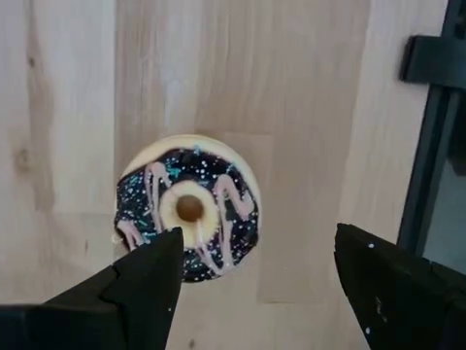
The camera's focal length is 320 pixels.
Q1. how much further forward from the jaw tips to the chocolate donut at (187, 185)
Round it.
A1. Looks like 6 centimetres.

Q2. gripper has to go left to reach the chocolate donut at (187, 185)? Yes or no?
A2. yes

